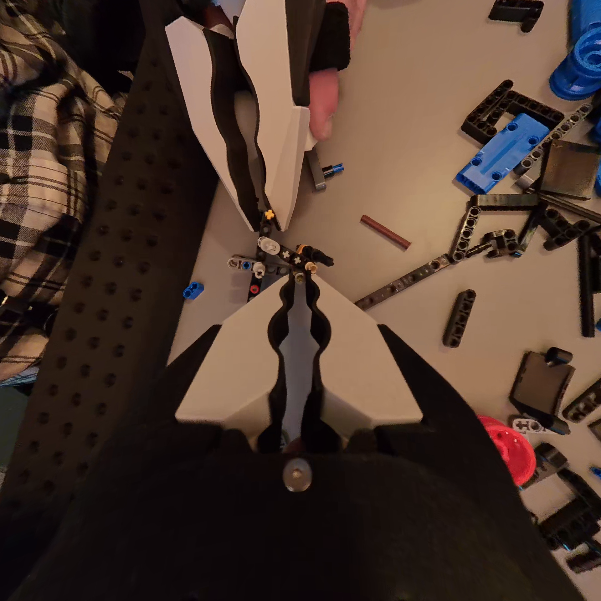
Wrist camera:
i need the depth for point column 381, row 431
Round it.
Around 0.06 metres.
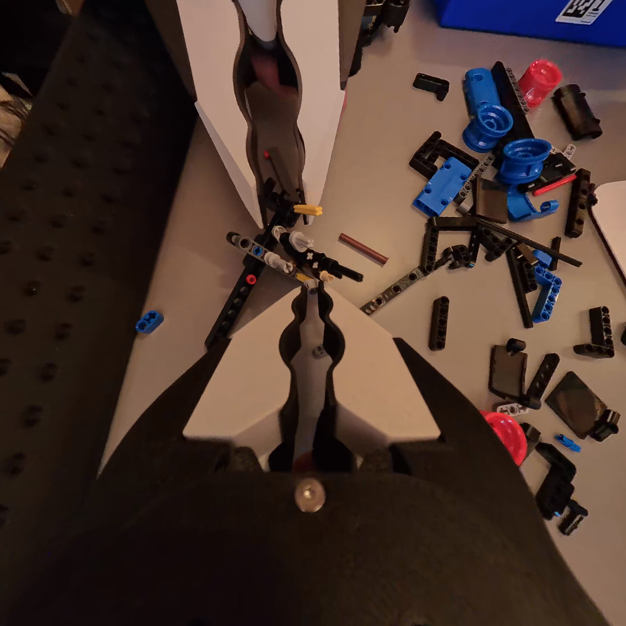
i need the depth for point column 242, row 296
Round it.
Around 0.17 metres.
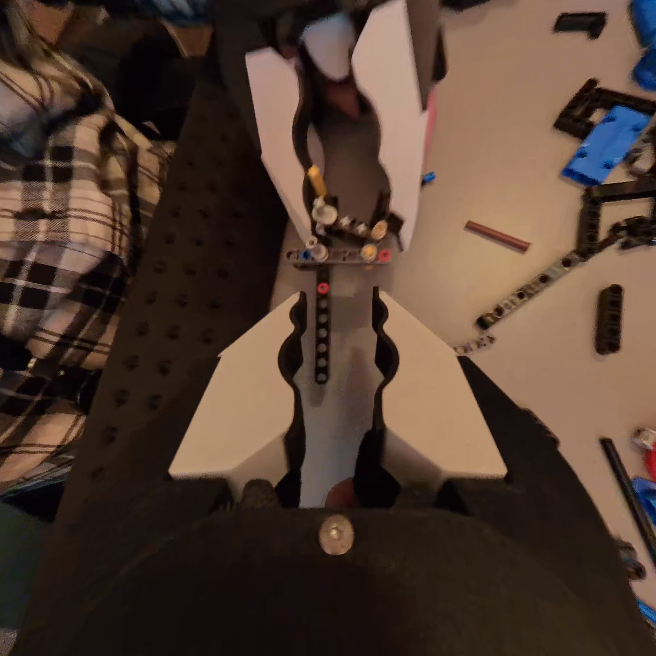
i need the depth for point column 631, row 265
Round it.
Around 0.17 metres.
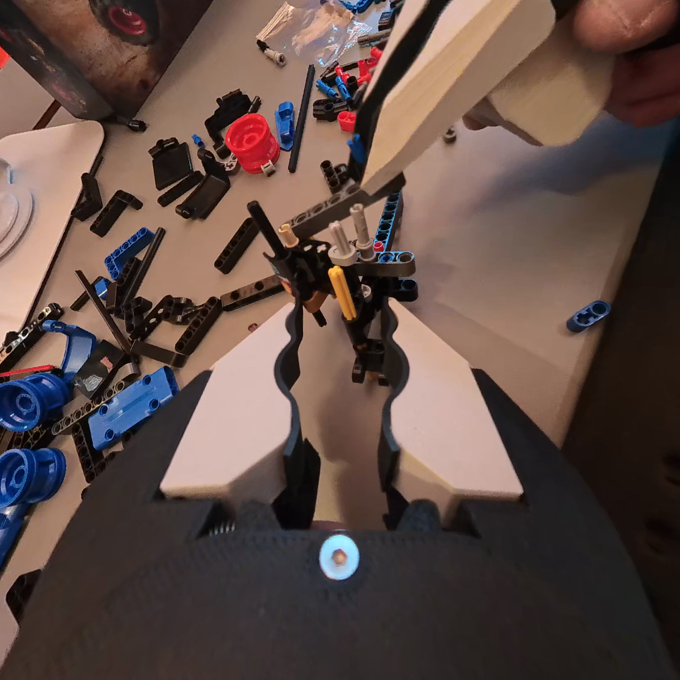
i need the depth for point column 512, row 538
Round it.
Around 0.06 metres.
